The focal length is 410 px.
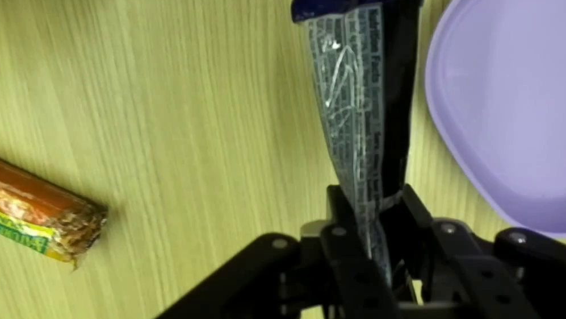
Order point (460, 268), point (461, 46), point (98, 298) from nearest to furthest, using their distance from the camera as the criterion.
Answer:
point (460, 268) → point (461, 46) → point (98, 298)

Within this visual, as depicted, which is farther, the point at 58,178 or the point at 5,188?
the point at 58,178

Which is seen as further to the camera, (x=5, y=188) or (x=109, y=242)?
(x=109, y=242)

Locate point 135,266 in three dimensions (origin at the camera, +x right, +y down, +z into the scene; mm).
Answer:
(-112, 81, 317)

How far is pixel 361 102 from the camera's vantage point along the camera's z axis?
0.441ft

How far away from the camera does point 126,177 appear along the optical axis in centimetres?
29.2

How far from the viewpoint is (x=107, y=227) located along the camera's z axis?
30.6 centimetres

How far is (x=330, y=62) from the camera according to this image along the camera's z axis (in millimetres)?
137

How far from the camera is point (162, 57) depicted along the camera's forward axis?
0.863ft

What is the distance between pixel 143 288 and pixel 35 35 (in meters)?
0.192

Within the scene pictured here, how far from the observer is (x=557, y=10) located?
24.0 centimetres

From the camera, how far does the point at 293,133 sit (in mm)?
276

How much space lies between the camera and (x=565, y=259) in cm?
10.7

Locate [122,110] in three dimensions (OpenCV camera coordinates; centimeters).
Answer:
(-10.5, -3.2, 27.6)

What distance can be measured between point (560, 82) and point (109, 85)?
0.285 meters

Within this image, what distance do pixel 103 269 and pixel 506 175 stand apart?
301 mm

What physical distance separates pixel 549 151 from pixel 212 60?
8.99 inches
